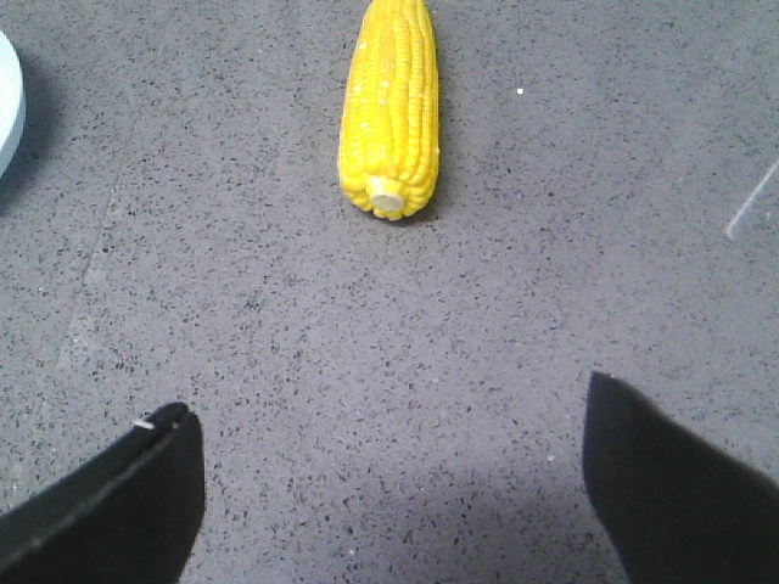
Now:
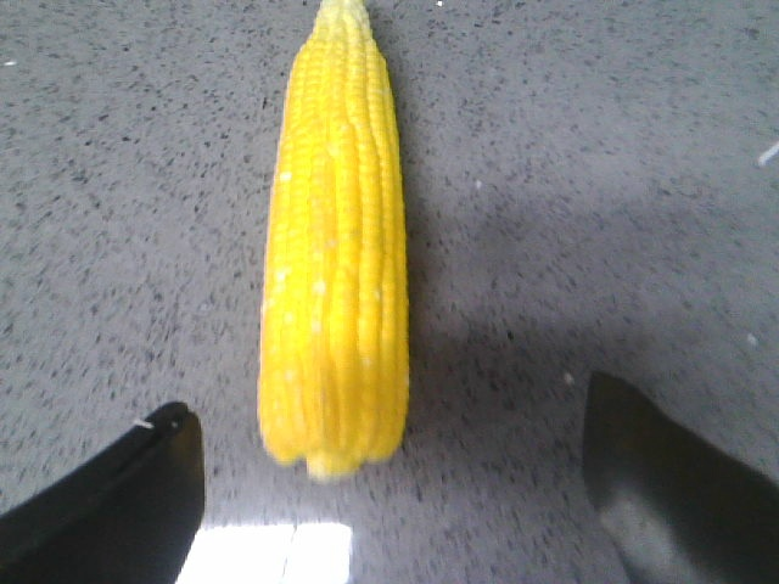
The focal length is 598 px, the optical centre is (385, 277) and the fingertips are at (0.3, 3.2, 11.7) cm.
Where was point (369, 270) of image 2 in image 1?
[416, 83]
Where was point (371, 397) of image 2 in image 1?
[416, 141]
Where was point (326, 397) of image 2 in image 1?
[388, 133]
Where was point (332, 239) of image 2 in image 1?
[393, 64]
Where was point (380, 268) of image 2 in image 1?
[423, 84]
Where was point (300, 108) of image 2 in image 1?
[374, 14]
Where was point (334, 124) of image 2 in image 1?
[395, 18]
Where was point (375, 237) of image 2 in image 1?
[420, 69]
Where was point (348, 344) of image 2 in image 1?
[402, 112]
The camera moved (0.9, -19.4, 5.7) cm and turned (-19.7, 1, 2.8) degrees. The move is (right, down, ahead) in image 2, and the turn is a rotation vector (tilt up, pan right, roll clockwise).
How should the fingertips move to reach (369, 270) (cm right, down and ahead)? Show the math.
Same point in image 1: (416, 83)
Lens distortion: small
With the camera's turn undone = (416, 83) rotated by (19.7, -1, -2.8) degrees = (393, -186)
Disparity in y = -186 - 270 = -456 px
Pixels from centre = -186 - 277 = -463 px
Depth = (focal length * move down - pixels from centre * move ahead) / disparity = (598 * (-19.4) - (-463) * 5.7) / (-456) = (-11601.2 - (-2639.1)) / (-456) = -8962.1 / (-456) = 19.7 cm
Right of the camera = (x - centre x) * depth / focal length = (369 - 385) * 19.7 / 598 = -0.5 cm
Down from the camera = (y - centre y) * depth / focal length = (270 - 277) * 19.7 / 598 = -0.2 cm
From the fingertips = (right, down, depth) - fingertips = (-0.5, -0.2, 19.7) - (0.3, 3.2, 11.7) = (-0.8, -3.4, 8.0) cm
Between the fingers? no
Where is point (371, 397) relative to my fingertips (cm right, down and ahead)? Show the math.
Same point in image 1: (416, 141)
Lens distortion: small
With the camera's turn undone = (416, 141) rotated by (19.7, -1, -2.8) degrees = (396, -105)
Disparity in y = -105 - 397 = -502 px
Pixels from centre = -105 - 277 = -382 px
Depth = (focal length * move down - pixels from centre * move ahead) / disparity = (598 * (-19.4) - (-382) * 5.7) / (-502) = (-11601.2 - (-2177.4)) / (-502) = -9423.8 / (-502) = 18.8 cm
Right of the camera = (x - centre x) * depth / focal length = (371 - 385) * 18.8 / 598 = -0.4 cm
Down from the camera = (y - centre y) * depth / focal length = (397 - 277) * 18.8 / 598 = 3.8 cm
From the fingertips = (right, down, depth) - fingertips = (-0.4, 3.8, 18.8) - (0.3, 3.2, 11.7) = (-0.7, 0.6, 7.1) cm
Between the fingers? no
